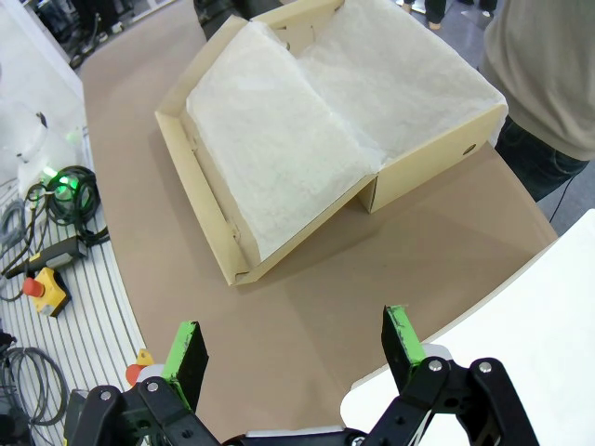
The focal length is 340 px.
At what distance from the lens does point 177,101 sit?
1.704 ft

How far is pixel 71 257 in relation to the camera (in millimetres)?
607

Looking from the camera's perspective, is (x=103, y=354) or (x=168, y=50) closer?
(x=103, y=354)

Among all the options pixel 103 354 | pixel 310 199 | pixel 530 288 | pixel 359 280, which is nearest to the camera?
pixel 530 288

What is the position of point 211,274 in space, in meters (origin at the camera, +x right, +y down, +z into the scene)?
(-0.117, 0.062, 0.444)

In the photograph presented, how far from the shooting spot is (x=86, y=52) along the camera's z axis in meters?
2.18

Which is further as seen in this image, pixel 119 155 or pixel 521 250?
pixel 119 155

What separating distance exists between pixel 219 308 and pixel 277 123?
0.25 meters

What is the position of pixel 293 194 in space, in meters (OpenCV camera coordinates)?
(-0.005, -0.041, 0.400)

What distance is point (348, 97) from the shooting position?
0.52 metres

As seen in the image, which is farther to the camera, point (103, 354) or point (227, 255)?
point (103, 354)

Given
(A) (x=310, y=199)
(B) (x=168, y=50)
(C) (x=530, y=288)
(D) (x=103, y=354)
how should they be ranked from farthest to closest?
(B) (x=168, y=50) → (D) (x=103, y=354) → (A) (x=310, y=199) → (C) (x=530, y=288)

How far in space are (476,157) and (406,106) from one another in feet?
0.44

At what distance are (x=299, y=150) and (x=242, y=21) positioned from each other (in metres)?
0.25

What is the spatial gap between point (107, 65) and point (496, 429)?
904 millimetres

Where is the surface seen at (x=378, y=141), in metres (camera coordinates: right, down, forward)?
(0.121, -0.131, 0.481)

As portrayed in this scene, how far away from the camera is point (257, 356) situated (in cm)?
40.0

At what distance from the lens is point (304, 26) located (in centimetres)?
50.2

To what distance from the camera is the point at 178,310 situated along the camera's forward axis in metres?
0.43

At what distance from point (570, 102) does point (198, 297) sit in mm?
662

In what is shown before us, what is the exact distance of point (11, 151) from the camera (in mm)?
557

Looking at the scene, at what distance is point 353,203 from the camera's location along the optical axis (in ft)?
1.48

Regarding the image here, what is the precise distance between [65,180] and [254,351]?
24.24 inches
